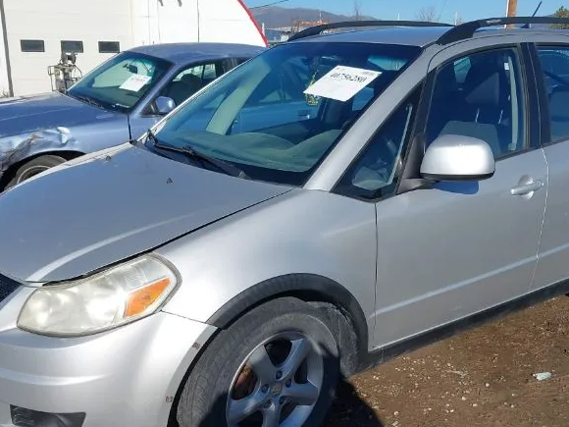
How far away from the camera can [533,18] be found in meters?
3.86

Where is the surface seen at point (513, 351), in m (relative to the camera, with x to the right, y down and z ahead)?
(1.36, 0.82, 3.84)

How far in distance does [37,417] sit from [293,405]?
1057 millimetres

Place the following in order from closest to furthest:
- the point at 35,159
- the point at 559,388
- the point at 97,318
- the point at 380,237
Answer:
the point at 97,318 → the point at 380,237 → the point at 559,388 → the point at 35,159

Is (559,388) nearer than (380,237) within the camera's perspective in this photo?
No

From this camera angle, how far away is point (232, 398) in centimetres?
260

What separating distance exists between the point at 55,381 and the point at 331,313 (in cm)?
113

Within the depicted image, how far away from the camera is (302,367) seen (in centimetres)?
282

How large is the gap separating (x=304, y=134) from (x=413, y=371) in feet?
4.79

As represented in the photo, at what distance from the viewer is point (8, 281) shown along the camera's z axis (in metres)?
2.48

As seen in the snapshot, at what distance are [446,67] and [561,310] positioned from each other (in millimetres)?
2117

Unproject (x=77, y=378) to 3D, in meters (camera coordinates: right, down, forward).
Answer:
(-0.72, 0.57, 2.27)

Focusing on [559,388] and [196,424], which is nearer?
[196,424]

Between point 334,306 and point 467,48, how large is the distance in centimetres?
150

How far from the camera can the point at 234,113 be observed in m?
3.65

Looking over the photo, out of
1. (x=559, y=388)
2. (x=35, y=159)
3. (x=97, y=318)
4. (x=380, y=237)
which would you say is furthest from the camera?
(x=35, y=159)

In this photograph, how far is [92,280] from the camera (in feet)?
7.72

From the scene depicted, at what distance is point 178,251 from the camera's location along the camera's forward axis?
2417mm

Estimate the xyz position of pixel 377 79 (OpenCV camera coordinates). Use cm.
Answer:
(44, -63, 312)

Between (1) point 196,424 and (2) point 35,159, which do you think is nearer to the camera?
(1) point 196,424

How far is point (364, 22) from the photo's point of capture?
414 cm

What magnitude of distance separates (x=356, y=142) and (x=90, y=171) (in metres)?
1.35

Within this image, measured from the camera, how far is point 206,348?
242 cm
